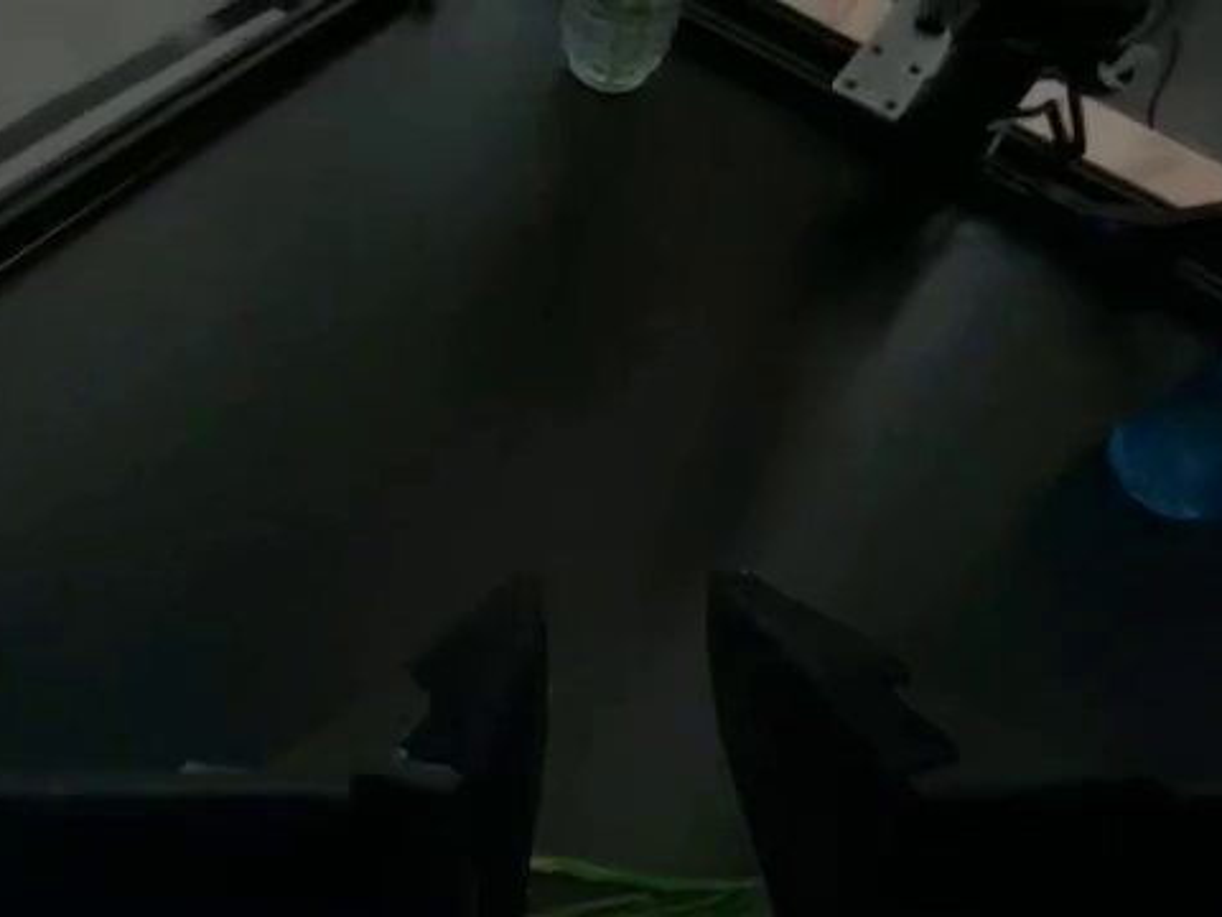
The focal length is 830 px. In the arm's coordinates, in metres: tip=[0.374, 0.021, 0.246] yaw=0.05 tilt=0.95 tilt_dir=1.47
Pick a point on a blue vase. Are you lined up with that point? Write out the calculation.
Blue vase: at (1197, 452)
Going straight down, the gripper lands at: (457, 869)
Gap right in the picture ≈ 0.357 m
Gap up in the picture ≈ 0.191 m
Picture right, in the arm's axes = (cos(yaw), sin(yaw)) = (cos(0.05), sin(0.05)) = (0.999, 0.050)
Picture up, in the arm's axes = (-sin(yaw), cos(yaw)) = (-0.050, 0.999)
Move = gap right · picture right + gap up · picture up = 0.357 · (0.999, 0.050) + 0.191 · (-0.050, 0.999) = (0.347, 0.209) m
New position = tip + move = (0.374, 0.021) + (0.347, 0.209) = (0.721, 0.230) m
Distance to move = √(0.347² + 0.209²) = 0.405 m
Lined up (within 0.02 m)? 0.405 ≥ 0.02, so no
